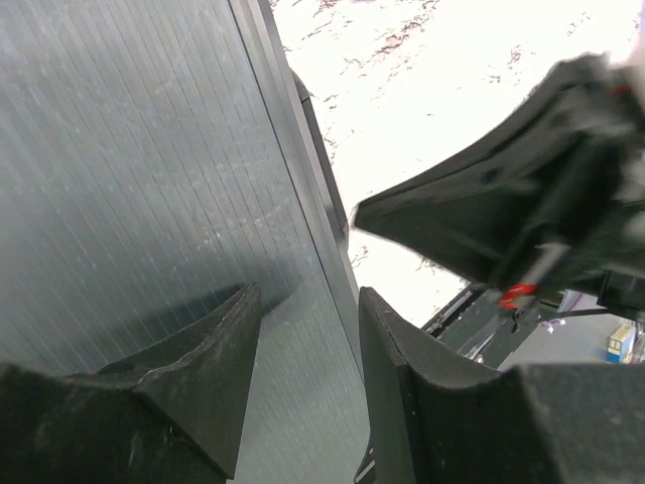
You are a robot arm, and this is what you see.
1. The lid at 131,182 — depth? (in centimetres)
The lid at 131,182 sits about 11.5 centimetres away.
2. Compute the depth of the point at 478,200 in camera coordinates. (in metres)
It's roughly 0.176 metres from the lens.
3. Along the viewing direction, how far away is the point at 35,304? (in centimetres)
10.7 centimetres.
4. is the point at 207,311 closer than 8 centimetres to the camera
nope
